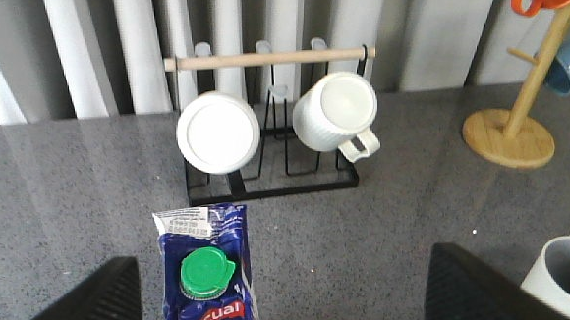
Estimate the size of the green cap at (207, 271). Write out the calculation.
Actual size: about 3.4 cm
Edges: (207, 246), (207, 298)
Size in the image = 298 - 246 = 52 px
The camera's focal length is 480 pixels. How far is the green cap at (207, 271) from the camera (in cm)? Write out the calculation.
Distance from the camera = focal length * actual size / size in the image = 480 * 3.4 / 52 = 31.4 cm
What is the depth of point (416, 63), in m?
0.816
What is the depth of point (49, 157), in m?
0.662
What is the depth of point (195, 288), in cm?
31.1
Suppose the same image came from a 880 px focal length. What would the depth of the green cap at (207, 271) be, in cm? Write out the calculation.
Distance from the camera = focal length * actual size / size in the image = 880 * 3.4 / 52 = 57.5 cm
